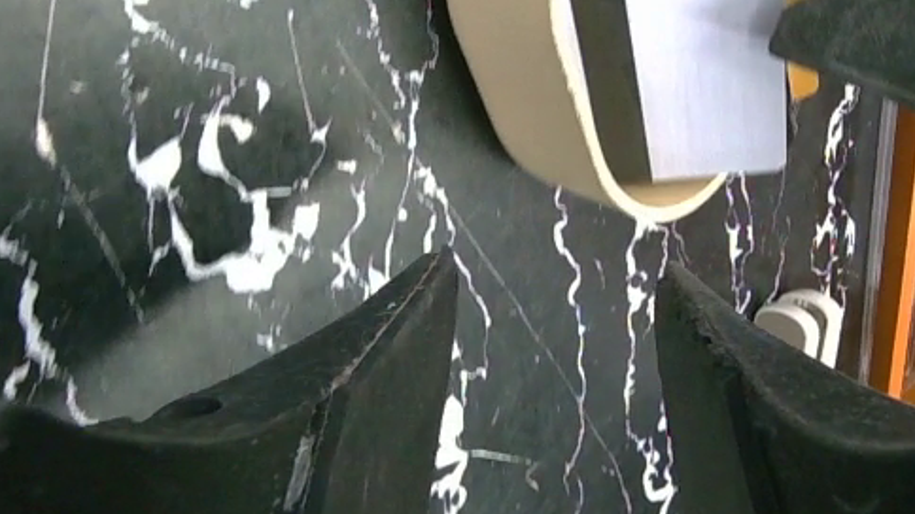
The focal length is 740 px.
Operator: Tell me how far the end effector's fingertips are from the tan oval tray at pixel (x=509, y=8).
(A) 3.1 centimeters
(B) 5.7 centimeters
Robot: B
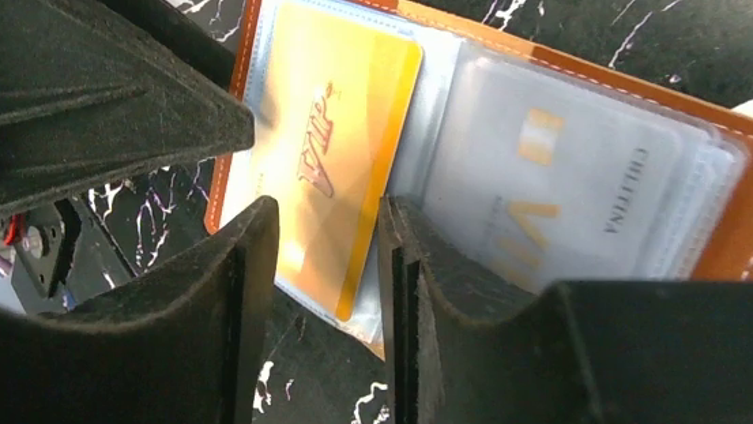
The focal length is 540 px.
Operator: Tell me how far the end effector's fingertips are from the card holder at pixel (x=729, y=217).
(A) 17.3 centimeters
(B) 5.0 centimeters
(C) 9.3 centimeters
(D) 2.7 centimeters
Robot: C
